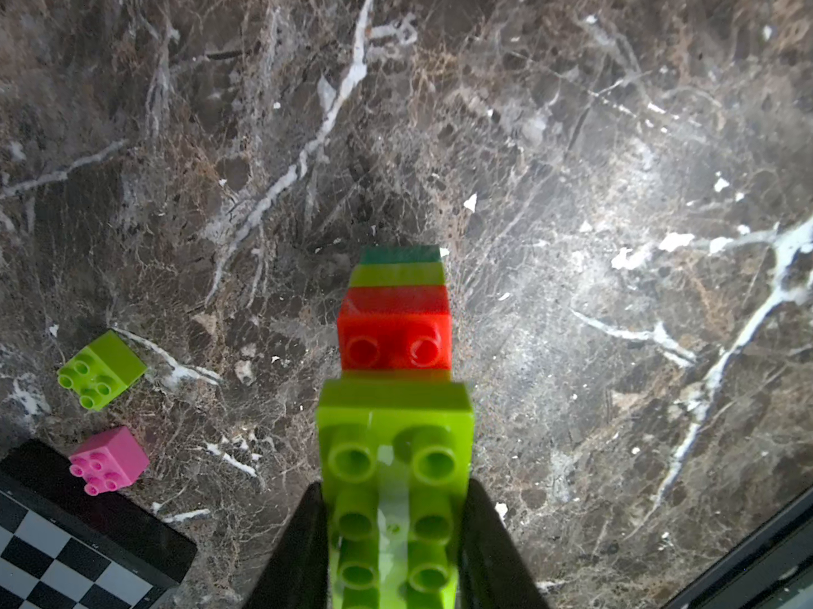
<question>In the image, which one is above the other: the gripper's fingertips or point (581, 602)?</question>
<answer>The gripper's fingertips appear above point (581, 602) in the image.</answer>
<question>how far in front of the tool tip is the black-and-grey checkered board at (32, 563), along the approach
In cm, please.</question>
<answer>9.5 cm ahead.</answer>
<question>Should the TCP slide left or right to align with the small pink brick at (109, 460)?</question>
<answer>Left.</answer>
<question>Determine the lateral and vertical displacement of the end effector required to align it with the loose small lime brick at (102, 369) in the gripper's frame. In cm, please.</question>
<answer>To center the loose small lime brick at (102, 369) on the tool axis, the gripper moves 16.3 cm to the left and 5.1 cm down.</answer>
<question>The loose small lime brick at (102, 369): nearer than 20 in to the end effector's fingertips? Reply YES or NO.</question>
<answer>YES</answer>
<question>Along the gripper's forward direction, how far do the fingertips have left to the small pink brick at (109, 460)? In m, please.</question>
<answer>0.106 m.</answer>
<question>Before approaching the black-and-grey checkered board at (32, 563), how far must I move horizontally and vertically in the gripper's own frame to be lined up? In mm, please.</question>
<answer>The gripper should go 256 mm to the left and 204 mm down.</answer>
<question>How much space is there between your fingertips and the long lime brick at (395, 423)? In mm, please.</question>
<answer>Roughly 33 mm.</answer>
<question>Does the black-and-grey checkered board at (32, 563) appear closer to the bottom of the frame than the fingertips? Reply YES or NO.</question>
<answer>YES.</answer>
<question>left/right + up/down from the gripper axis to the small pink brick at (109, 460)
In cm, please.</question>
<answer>The sideways and vertical offset from the gripper's axis to the small pink brick at (109, 460) is 17.7 cm to the left and 11.6 cm down.</answer>
